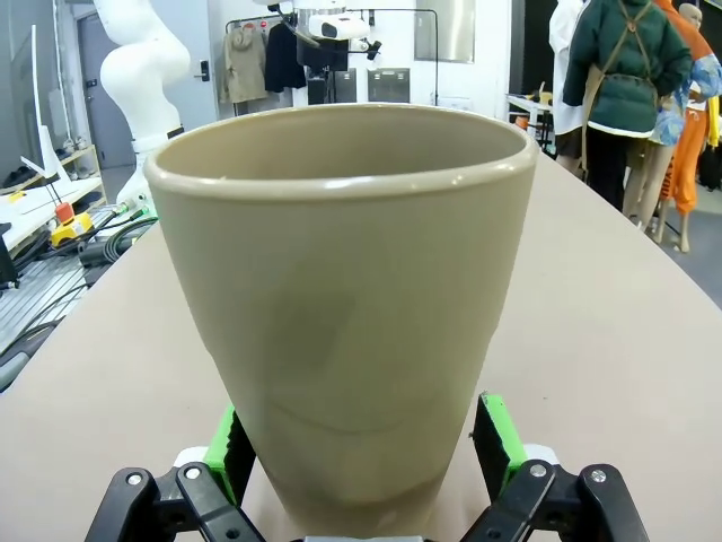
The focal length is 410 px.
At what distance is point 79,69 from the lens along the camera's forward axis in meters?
3.231

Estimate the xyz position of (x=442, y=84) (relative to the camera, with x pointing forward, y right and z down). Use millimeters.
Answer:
(3614, 785, -1971)

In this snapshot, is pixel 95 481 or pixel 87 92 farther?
pixel 87 92

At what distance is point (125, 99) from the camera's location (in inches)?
24.73

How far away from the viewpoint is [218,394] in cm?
23.1

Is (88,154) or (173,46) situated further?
(88,154)

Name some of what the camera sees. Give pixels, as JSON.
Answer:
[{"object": "cup", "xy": [339, 283]}]

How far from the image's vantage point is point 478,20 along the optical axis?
3.271 meters

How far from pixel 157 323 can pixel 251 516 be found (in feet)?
0.600

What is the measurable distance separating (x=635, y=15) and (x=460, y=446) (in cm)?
189.4

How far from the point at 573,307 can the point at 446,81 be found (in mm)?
3924

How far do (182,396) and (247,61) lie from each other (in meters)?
3.916

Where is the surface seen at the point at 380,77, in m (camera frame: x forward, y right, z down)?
(3.521, 0.175, -1.970)

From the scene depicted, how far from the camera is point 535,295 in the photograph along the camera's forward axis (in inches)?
12.19

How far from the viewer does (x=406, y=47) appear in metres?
3.366

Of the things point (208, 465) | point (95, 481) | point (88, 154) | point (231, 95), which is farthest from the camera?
point (231, 95)

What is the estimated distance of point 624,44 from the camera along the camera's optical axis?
49.12 inches

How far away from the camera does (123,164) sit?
4246 mm
